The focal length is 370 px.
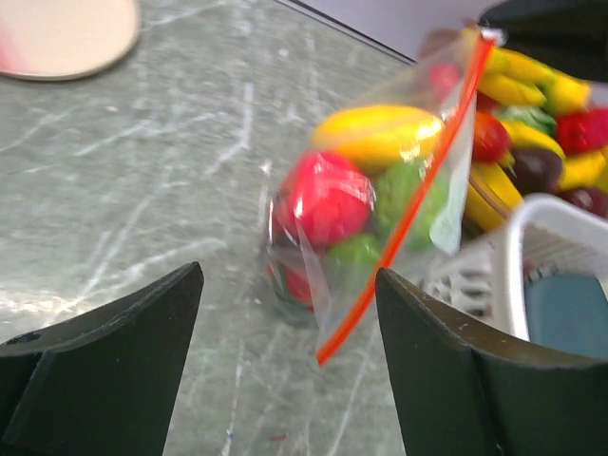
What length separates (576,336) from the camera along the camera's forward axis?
0.444 meters

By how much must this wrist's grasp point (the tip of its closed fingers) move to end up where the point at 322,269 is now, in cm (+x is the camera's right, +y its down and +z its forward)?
(2.2, 1.3, 14.5)

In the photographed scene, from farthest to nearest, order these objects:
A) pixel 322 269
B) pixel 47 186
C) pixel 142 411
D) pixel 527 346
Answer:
pixel 47 186 → pixel 322 269 → pixel 142 411 → pixel 527 346

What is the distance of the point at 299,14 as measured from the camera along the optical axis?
576 millimetres

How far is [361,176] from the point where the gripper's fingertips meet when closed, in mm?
154

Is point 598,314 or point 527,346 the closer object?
point 527,346

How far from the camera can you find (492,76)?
18.48 inches

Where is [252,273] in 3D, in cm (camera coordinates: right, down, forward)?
(-5.4, 4.5, 39.6)

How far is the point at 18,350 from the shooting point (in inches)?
2.55

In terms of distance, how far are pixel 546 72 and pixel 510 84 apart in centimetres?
3.9

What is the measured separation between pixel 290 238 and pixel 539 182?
38.7cm

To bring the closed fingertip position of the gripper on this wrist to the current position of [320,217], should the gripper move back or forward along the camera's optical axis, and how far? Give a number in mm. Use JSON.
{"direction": "forward", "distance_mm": 123}

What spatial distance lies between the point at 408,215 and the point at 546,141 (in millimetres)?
405

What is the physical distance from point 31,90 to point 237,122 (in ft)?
0.687

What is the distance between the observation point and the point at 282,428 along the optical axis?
1.159ft

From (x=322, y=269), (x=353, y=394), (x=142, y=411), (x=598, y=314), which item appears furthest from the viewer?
(x=598, y=314)

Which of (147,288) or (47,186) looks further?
(47,186)

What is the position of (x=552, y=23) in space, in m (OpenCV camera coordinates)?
(0.144, -0.120, 0.212)

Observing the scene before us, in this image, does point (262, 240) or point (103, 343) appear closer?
point (103, 343)

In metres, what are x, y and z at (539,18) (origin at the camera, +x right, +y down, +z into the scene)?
(0.139, -0.124, 0.216)

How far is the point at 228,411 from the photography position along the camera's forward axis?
0.340 m

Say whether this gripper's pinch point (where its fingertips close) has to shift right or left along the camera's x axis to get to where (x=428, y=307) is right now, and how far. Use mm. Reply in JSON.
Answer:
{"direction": "right", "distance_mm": 41}

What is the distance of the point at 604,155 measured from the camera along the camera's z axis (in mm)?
594

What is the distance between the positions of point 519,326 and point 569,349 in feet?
0.634

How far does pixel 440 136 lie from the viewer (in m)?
0.257

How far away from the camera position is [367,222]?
0.281 m

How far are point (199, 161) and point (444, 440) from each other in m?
0.386
